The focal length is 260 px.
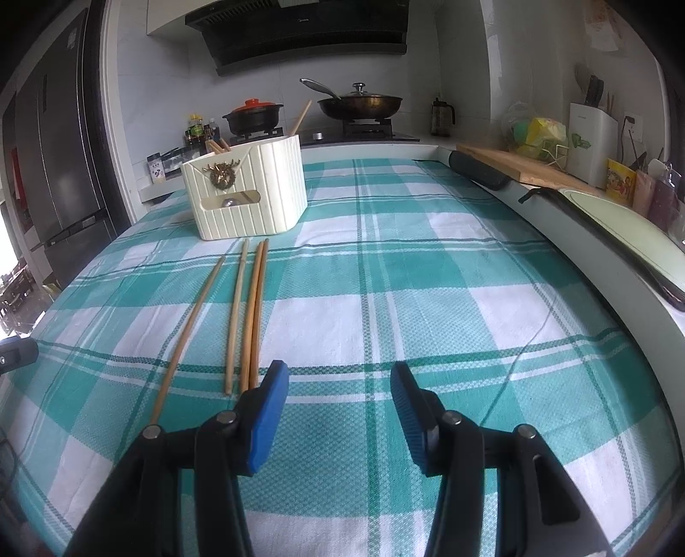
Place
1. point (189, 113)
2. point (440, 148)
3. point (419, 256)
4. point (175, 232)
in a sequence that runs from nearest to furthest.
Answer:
point (419, 256), point (175, 232), point (440, 148), point (189, 113)

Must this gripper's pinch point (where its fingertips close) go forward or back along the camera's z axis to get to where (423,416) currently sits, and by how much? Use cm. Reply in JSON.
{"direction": "back", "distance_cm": 5.3}

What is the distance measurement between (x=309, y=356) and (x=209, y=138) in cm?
130.4

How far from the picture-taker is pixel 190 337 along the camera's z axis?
203mm

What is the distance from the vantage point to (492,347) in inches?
6.64

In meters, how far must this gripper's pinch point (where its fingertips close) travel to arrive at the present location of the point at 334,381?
0.04

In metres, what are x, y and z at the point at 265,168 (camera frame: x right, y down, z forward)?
(-0.090, -0.157, 0.288)

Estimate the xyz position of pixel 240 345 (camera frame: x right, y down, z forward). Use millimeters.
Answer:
(-76, 38, 193)

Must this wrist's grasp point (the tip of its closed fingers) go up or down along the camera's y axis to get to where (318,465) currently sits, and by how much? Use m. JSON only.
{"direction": "down", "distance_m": 0.054}

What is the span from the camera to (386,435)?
132 mm

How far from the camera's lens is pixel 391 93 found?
0.96 m

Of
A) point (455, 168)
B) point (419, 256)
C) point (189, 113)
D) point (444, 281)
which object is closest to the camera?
point (444, 281)

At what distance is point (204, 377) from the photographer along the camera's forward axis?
17.0cm

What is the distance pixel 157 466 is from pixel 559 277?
35.6 centimetres

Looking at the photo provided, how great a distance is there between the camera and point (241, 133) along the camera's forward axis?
83.9 cm

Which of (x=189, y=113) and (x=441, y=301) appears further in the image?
(x=189, y=113)

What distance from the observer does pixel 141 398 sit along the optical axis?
15.2 centimetres

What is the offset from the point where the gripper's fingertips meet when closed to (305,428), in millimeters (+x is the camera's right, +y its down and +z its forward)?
(-20, 40, 10)

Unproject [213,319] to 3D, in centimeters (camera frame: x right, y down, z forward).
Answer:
(-11.3, 2.1, 22.0)

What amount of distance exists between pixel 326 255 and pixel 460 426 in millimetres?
241

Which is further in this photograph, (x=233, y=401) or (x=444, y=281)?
(x=444, y=281)

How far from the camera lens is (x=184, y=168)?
288 mm

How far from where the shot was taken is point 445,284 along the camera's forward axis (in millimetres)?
231

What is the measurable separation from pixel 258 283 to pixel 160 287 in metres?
0.15

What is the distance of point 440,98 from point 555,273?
1197 millimetres

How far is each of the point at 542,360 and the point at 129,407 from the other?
0.32m

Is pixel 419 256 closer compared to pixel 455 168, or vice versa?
pixel 419 256
